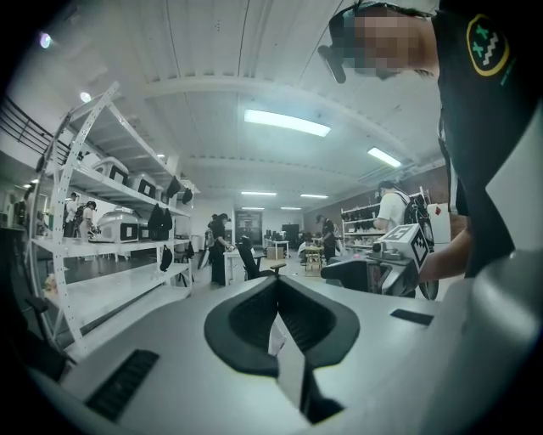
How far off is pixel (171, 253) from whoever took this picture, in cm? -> 119.8 centimetres.
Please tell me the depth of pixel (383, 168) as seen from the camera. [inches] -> The camera is 111.2 inches from pixel (383, 168).
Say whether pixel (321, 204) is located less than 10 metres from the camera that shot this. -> yes
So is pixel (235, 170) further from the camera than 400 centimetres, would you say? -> no
